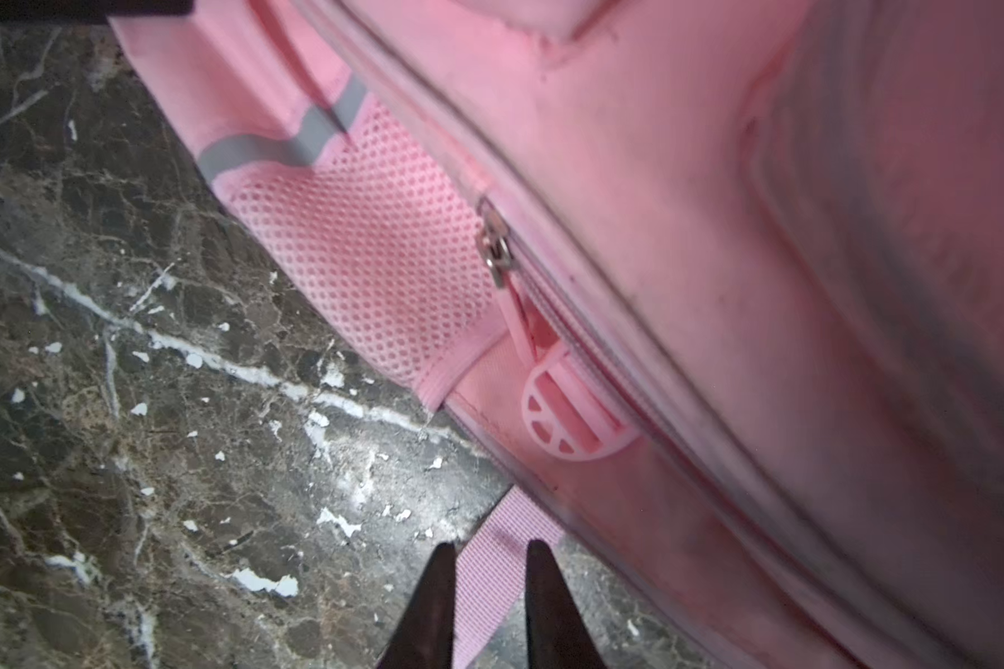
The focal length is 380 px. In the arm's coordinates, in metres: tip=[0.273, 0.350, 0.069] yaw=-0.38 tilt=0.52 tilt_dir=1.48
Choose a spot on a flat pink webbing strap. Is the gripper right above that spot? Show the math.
Flat pink webbing strap: pixel (512, 539)
Where the gripper would land: (505, 487)
Gap right in the image ~ 0.003 m
Gap up in the image ~ -0.018 m
Image right, in the arm's axes = (cos(yaw), sin(yaw)) = (cos(-0.38), sin(-0.38)) = (0.929, -0.371)
Image up, in the arm's axes = (-sin(yaw), cos(yaw)) = (0.371, 0.929)
Move = gap right * image right + gap up * image up = 0.003 * (0.929, -0.371) + (-0.018) * (0.371, 0.929) = (-0.004, -0.018) m
Goal = tip + move = (0.273, 0.350) + (-0.004, -0.018) = (0.269, 0.332) m
Length of the move = sqrt((-0.004)**2 + (-0.018)**2) = 0.018 m
Lined up (within 0.02 m)? 0.018 < 0.02, so yes
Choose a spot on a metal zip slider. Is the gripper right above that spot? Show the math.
Metal zip slider: pixel (495, 249)
Where the gripper would land: (505, 487)
Gap right in the image ~ 0.005 m (measured parallel to the ground, though from here the point appears left of the landing spot)
Gap up in the image ~ 0.072 m
Image right, in the arm's axes = (cos(yaw), sin(yaw)) = (cos(-0.38), sin(-0.38)) = (0.929, -0.371)
Image up, in the arm's axes = (-sin(yaw), cos(yaw)) = (0.371, 0.929)
Move = gap right * image right + gap up * image up = 0.005 * (0.929, -0.371) + 0.072 * (0.371, 0.929) = (0.031, 0.065) m
Goal = tip + move = (0.273, 0.350) + (0.031, 0.065) = (0.304, 0.415) m
Length of the move = sqrt(0.031**2 + 0.065**2) = 0.072 m
Lined up (within 0.02 m)? 0.072 >= 0.02, so no
